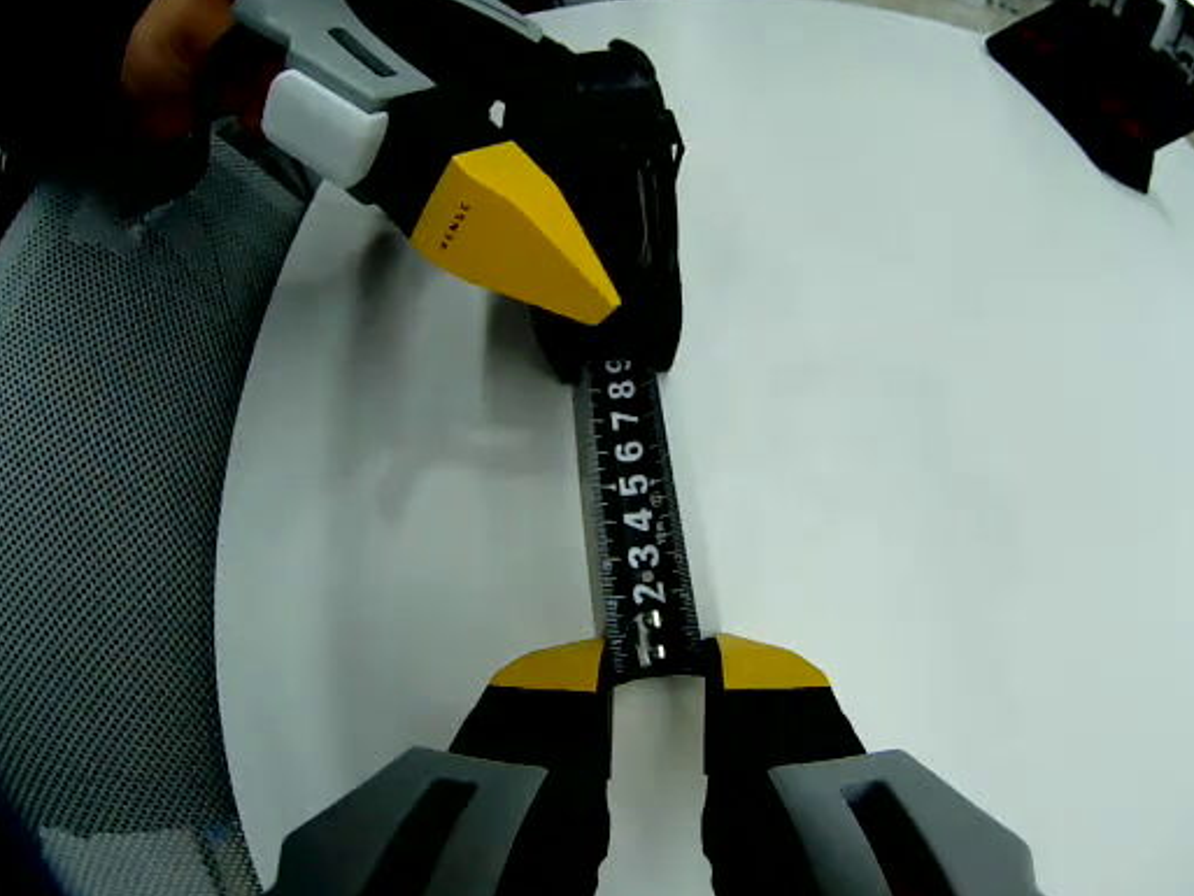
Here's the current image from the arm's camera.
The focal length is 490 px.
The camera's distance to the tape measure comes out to 107 millimetres.
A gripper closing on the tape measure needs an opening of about 22 millimetres.
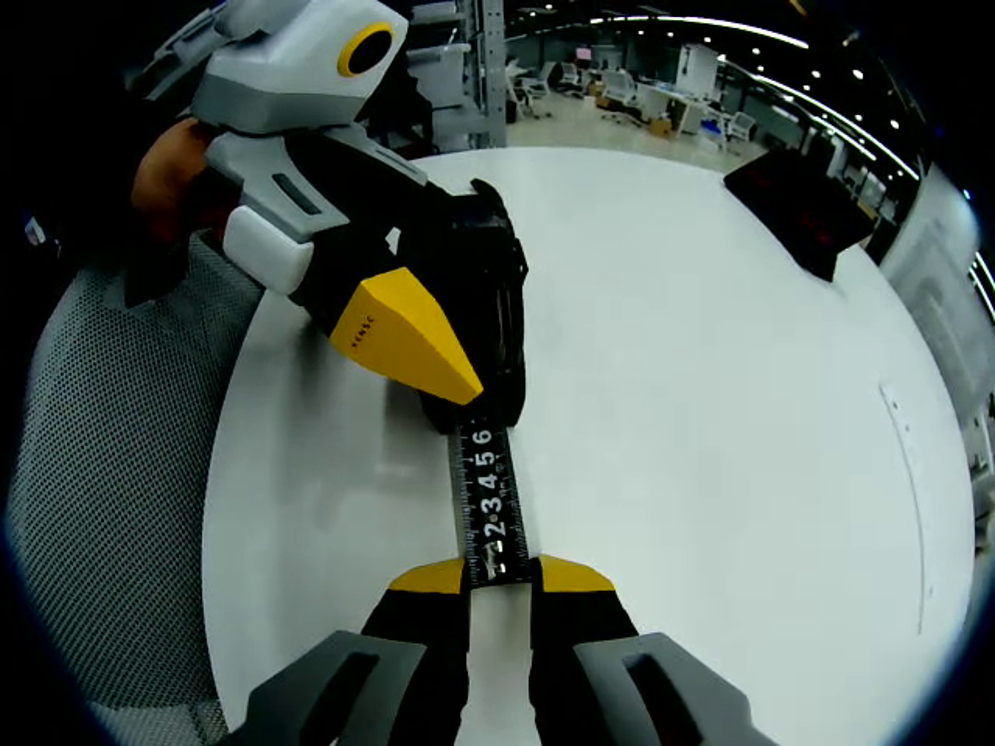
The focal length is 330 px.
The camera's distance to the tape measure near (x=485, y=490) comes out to 119 millimetres.
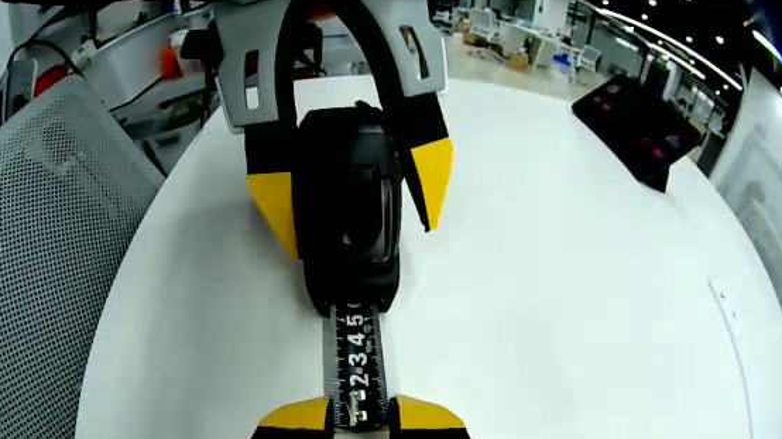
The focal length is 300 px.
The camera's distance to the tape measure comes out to 120 millimetres.
